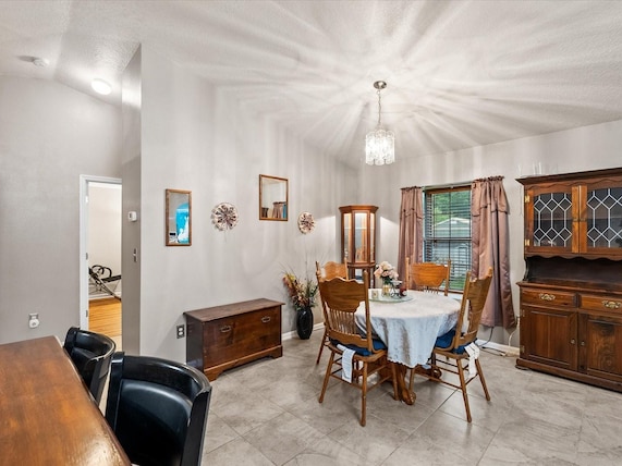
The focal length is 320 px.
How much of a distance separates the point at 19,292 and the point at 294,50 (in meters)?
4.00

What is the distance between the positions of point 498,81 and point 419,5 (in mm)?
1110

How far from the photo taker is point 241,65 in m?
3.09

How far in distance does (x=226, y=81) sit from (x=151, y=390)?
10.6ft

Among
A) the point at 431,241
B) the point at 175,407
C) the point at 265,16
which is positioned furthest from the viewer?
the point at 431,241

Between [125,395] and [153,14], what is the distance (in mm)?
2777

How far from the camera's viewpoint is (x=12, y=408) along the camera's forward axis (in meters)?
0.92

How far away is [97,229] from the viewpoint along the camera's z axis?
24.6 feet

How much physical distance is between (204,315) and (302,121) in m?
2.59

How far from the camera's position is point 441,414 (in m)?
2.43

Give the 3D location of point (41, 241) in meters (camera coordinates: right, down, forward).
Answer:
(-3.17, 0.10, 3.78)

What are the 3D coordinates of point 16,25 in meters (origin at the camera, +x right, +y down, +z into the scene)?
(-2.40, -1.70, 2.62)

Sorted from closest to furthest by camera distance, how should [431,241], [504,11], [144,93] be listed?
[504,11] < [144,93] < [431,241]

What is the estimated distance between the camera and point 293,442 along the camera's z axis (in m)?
2.12

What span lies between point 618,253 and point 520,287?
842 mm

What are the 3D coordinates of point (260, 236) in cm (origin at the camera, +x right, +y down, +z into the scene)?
(-63, 5, 400)

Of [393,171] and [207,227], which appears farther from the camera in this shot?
[393,171]

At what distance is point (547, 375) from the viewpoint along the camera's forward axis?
3.09 m

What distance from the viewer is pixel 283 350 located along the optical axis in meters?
3.86

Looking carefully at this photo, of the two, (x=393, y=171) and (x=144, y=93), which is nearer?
(x=144, y=93)

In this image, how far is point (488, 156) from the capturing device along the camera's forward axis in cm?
392

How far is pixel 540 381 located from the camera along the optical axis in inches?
117
